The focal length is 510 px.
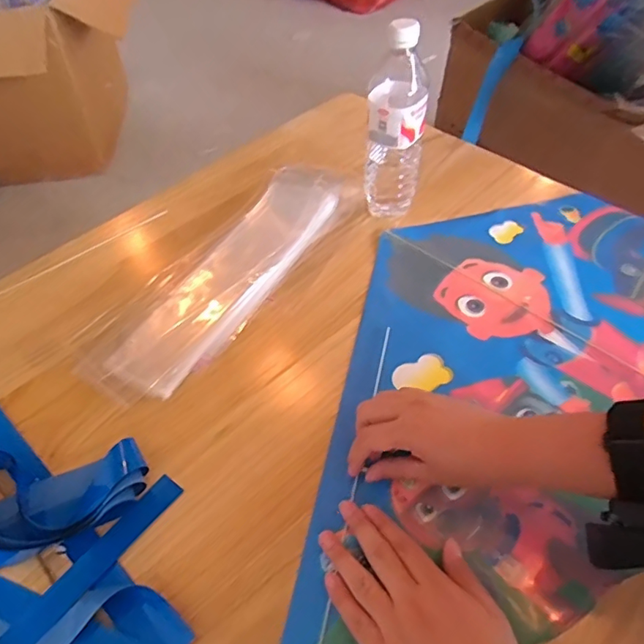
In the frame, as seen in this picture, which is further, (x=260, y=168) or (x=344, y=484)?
(x=260, y=168)

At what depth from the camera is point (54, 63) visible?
58.42 inches

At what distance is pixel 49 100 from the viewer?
160.4 cm

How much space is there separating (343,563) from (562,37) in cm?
108.1

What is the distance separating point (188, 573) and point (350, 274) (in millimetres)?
397

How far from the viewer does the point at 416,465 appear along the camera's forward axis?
0.44m

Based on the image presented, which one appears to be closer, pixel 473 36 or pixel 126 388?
pixel 126 388

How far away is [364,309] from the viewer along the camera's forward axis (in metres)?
0.61

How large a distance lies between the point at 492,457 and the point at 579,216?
0.43 meters

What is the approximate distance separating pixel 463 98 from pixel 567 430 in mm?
1089

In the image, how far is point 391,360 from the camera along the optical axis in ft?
1.81

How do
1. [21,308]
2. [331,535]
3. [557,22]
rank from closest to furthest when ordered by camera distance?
[331,535], [21,308], [557,22]

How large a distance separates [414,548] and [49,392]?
40.2 centimetres

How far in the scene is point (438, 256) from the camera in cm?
66.1

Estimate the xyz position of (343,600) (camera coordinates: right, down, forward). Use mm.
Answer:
(17, 219, 387)

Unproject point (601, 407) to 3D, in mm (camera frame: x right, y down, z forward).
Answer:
(267, 84, 502)

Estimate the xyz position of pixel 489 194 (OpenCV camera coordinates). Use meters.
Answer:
(0.234, -0.178, 0.752)

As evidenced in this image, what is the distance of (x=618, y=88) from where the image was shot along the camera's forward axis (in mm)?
1008

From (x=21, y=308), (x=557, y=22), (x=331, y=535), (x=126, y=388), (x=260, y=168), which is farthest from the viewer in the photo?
(x=557, y=22)

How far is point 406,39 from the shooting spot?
55.1 cm

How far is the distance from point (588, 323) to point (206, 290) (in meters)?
0.44

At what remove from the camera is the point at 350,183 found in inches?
29.10

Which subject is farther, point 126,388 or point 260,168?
point 260,168
